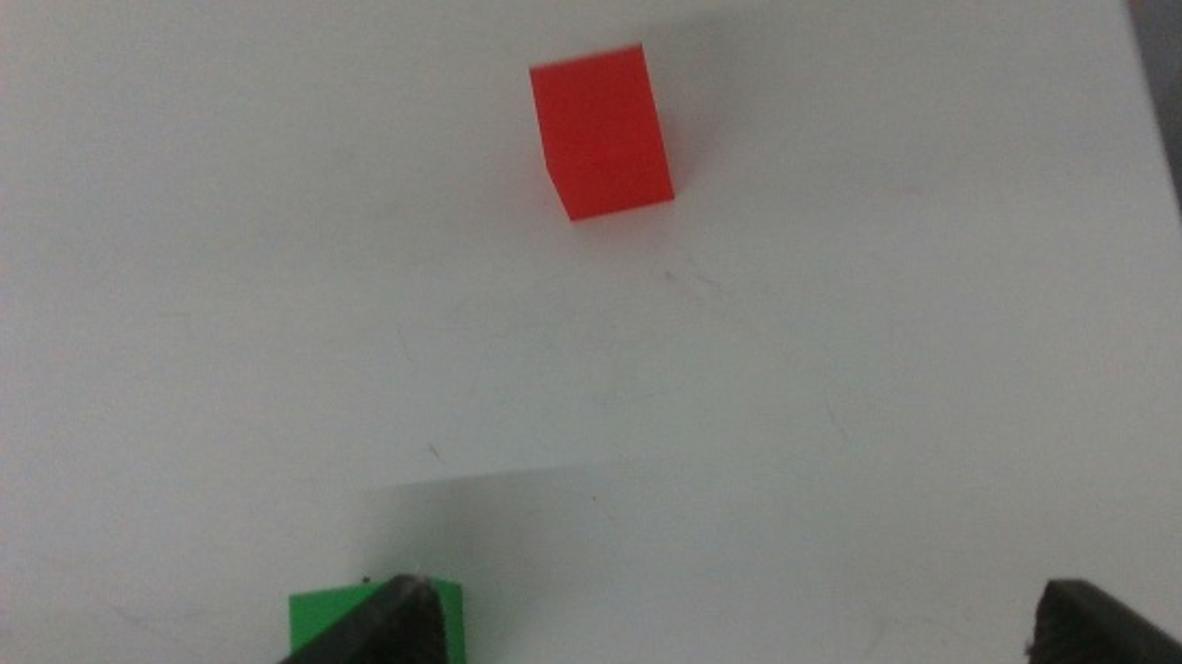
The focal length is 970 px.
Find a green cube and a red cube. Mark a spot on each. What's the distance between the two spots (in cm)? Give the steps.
Green cube: at (315, 607), depth ≈ 36.6 cm
Red cube: at (592, 93), depth ≈ 40.2 cm
Difference across the image ≈ 22.8 cm
Depth difference = 40.2 - 36.6 = 3.6 cm
Distance = √(difference across the image² + depth difference²) = √(22.8² + 3.6²) = 23.1 cm
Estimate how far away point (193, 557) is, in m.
0.42
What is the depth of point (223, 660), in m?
0.41
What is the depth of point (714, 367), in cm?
42.9
